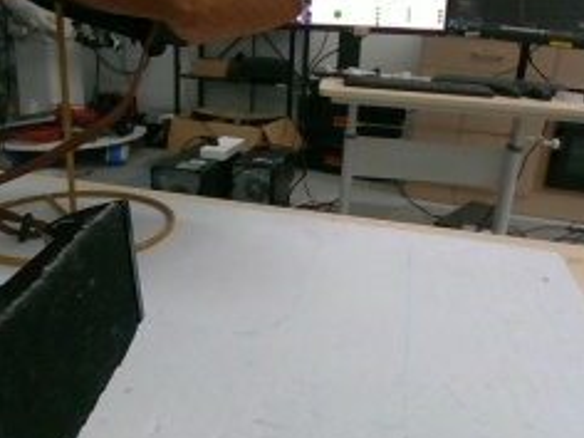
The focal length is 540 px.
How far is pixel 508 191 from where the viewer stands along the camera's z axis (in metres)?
1.831

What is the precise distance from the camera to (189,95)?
340.3 centimetres

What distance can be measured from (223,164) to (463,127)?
4.125 feet

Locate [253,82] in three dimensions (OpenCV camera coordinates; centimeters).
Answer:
(-21.7, -78.5, 308.3)

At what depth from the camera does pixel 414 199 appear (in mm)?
2705

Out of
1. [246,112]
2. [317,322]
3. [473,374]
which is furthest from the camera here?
[246,112]

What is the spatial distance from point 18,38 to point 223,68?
1041 mm

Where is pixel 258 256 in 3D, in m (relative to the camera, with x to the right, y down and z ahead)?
(-0.024, 0.027, 0.408)

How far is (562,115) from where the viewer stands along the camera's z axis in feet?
4.495

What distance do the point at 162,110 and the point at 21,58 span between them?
33.77 inches

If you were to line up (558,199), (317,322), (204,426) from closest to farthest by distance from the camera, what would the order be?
(204,426) → (317,322) → (558,199)

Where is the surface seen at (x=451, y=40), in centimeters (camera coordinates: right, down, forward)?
(72.6, -81.0, 237.1)

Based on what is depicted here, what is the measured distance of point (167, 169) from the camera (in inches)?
65.87

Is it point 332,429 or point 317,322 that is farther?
point 317,322

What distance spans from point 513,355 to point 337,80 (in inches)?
55.65

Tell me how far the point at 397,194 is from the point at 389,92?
4.622ft

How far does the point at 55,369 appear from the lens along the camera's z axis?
0.069m

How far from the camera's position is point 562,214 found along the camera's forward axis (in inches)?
97.54

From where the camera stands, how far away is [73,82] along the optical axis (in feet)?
9.810

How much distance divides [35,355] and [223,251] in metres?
0.347

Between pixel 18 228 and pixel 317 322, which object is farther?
pixel 18 228

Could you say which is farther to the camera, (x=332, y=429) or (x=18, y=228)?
(x=18, y=228)

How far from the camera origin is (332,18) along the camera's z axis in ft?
5.577
